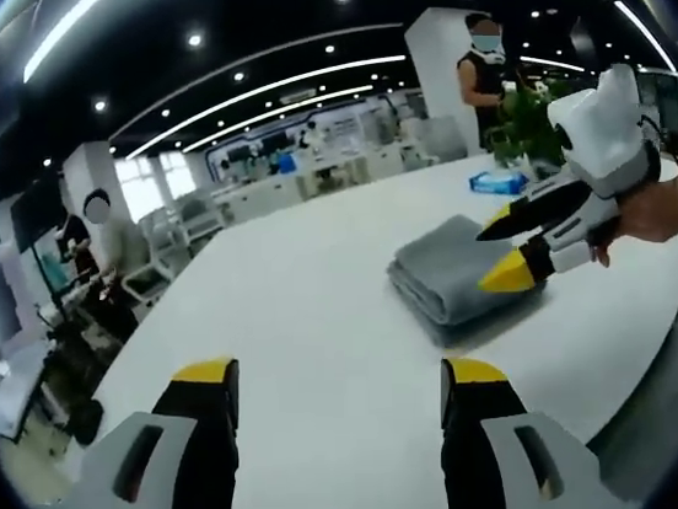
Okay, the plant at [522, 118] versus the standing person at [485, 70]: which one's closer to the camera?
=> The plant
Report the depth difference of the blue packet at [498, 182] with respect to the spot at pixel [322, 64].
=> -348.5 cm
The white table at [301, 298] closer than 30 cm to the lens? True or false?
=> False
